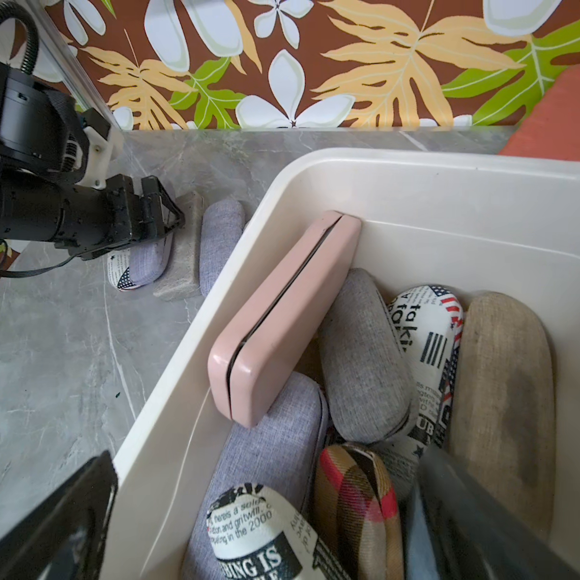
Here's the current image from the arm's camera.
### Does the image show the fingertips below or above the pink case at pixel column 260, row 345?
below

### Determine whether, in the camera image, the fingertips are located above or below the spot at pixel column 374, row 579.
above

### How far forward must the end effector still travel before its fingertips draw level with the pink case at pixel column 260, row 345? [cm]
8.1cm

